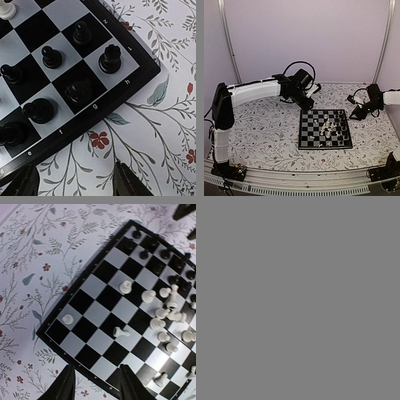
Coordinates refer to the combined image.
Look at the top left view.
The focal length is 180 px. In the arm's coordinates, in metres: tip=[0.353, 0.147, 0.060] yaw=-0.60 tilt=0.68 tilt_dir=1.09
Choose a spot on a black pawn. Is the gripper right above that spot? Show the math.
Black pawn: pixel (52, 57)
Spot straight below the gripper: (80, 155)
Gap right in the picture ≈ -0.017 m
Gap up in the picture ≈ 0.077 m
Picture right, in the arm's axes = (cos(yaw), sin(yaw)) = (cos(-0.60), sin(-0.60)) = (0.825, -0.565)
Picture up, in the arm's axes = (-sin(yaw), cos(yaw)) = (0.565, 0.825)
Move = gap right × picture right + gap up × picture up = -0.017 × (0.825, -0.565) + 0.077 × (0.565, 0.825) = (0.029, 0.073) m
Target = tip + move = (0.353, 0.147) + (0.029, 0.073) = (0.382, 0.220) m
Length of the move = √(0.029² + 0.073²) = 0.079 m
Lined up (within 0.02 m)? 0.079 ≥ 0.02, so no
